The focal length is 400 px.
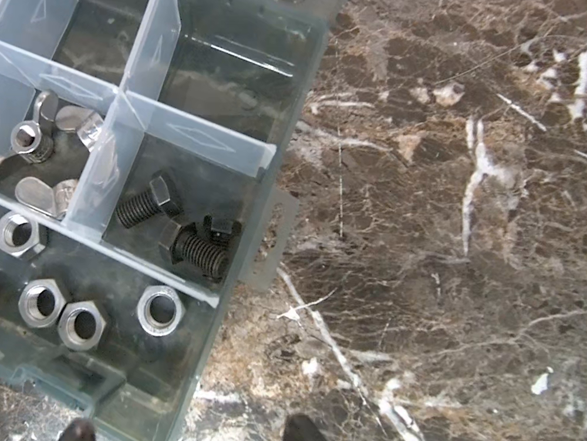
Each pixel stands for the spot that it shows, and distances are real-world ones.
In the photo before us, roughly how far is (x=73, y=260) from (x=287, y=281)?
0.393ft

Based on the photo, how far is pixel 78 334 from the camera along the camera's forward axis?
0.192m

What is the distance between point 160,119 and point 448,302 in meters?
0.173

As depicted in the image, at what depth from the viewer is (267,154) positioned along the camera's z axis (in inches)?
6.92

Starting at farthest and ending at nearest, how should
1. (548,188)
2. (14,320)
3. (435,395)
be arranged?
(548,188) → (435,395) → (14,320)

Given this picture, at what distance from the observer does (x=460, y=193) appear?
0.802 feet

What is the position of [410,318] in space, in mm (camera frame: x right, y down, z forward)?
(57, 48, 230)

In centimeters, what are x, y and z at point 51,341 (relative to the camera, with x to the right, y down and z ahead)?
(-13.0, 6.2, 18.9)

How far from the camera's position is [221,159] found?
21.3cm

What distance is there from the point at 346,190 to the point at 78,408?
0.169 meters

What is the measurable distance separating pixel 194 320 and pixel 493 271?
0.520ft

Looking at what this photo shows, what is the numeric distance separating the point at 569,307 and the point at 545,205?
0.050 meters

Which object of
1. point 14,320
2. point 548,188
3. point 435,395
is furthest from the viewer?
point 548,188

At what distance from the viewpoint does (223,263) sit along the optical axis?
0.626ft

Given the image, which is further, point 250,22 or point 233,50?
point 233,50

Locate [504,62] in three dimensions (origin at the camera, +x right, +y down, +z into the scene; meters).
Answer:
(0.113, -0.083, 0.259)

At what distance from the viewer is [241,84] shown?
230 millimetres

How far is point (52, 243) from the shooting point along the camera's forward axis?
0.651 feet

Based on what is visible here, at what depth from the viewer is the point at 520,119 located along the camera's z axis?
256 millimetres

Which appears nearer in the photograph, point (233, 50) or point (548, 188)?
point (233, 50)

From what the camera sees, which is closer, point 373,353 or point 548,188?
point 373,353

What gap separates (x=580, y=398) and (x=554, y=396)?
0.012m

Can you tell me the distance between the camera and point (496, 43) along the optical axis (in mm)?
260
